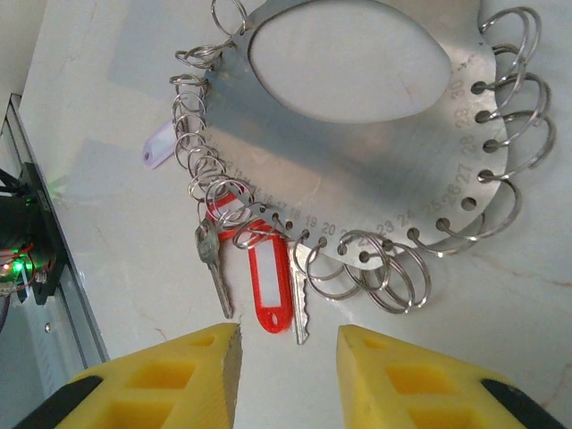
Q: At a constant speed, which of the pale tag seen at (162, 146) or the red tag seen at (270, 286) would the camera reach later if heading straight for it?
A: the pale tag
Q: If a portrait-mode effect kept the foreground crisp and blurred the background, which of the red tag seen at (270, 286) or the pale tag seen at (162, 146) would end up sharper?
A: the red tag
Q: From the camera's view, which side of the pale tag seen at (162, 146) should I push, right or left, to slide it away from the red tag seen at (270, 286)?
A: right
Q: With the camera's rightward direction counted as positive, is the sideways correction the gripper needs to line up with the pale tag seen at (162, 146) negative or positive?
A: negative
